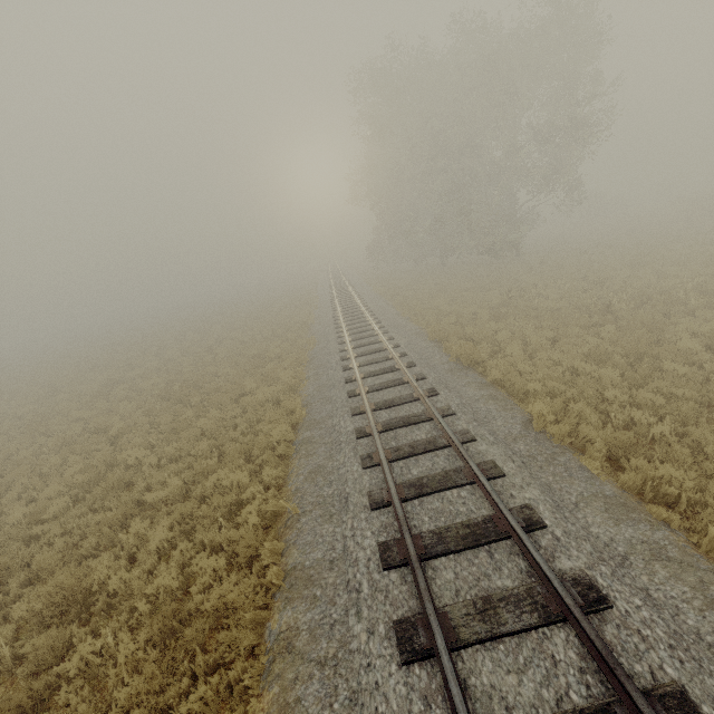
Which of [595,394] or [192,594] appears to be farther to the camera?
[595,394]

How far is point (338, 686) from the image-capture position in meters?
4.08

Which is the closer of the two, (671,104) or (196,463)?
(196,463)

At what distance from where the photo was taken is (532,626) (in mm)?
4043

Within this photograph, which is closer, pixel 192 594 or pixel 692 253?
pixel 192 594

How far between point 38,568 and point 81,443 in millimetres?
7454

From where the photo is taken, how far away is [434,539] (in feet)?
17.8

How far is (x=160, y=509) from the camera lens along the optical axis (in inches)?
350

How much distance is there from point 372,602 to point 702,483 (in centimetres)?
559

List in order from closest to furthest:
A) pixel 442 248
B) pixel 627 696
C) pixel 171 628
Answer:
1. pixel 627 696
2. pixel 171 628
3. pixel 442 248

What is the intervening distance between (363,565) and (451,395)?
5.47 m

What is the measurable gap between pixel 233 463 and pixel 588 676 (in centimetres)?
803

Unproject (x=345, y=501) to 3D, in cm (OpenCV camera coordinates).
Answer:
(-22, 276, 683)

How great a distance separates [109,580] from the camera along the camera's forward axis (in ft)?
20.8

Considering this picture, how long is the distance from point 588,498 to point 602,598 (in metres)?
1.92

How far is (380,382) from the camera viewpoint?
38.1 feet

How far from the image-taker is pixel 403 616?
4.51 metres

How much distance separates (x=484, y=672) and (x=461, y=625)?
48 centimetres

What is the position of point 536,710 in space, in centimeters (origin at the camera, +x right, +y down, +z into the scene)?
(172, 338, 342)

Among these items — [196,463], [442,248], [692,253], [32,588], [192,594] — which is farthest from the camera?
[442,248]

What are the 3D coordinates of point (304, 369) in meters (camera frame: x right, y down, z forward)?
(-2.33, 0.56, 15.68)

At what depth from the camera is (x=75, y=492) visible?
33.2 ft

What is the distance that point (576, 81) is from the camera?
23.4 m
